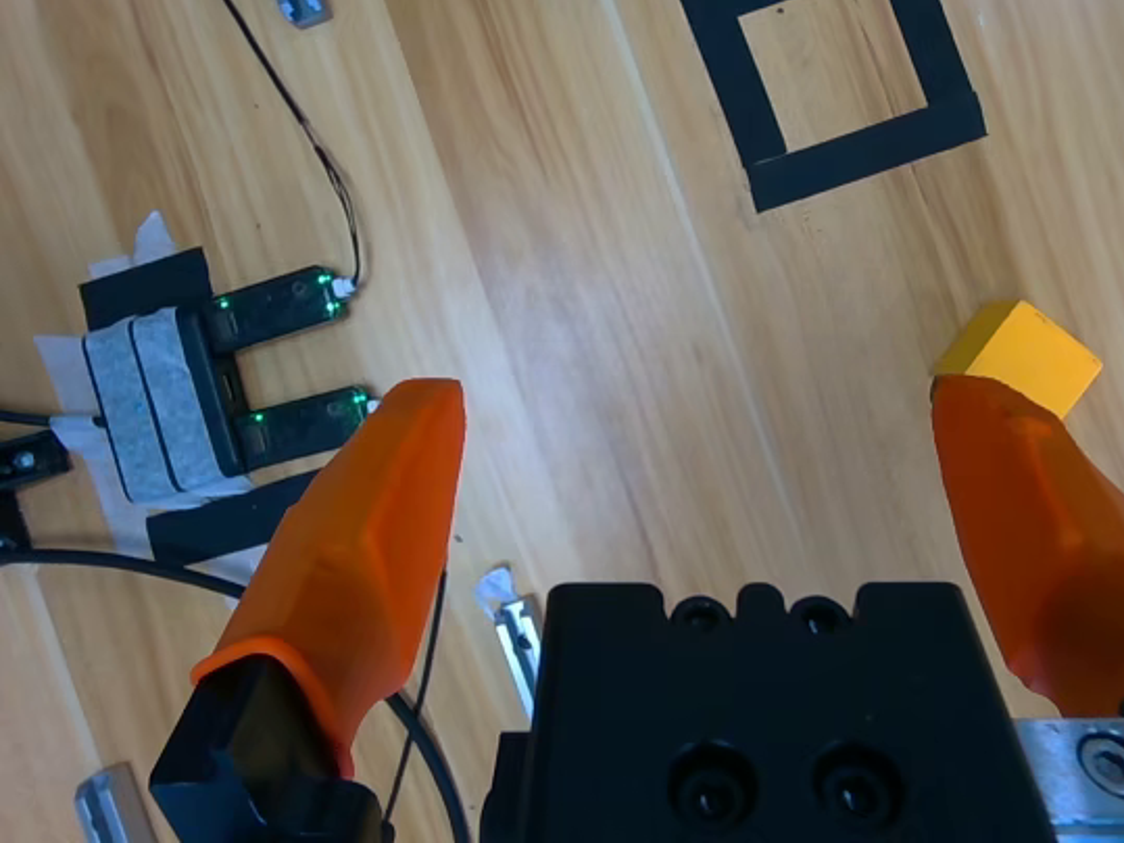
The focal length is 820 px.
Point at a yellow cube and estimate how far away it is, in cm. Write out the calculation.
Pixel: (1012, 343)
Edges: (965, 325), (1072, 405)
Apparent span = sqrt((1072 - 965)**2 + (405 - 325)**2) = 134 px
True span ~ 5.1 cm
Distance from the camera = focal length * true span / apparent span = 820 * 5.1 / 134 = 31.2 cm
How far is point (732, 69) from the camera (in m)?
0.343
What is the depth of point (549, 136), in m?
0.344
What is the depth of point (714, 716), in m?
0.070
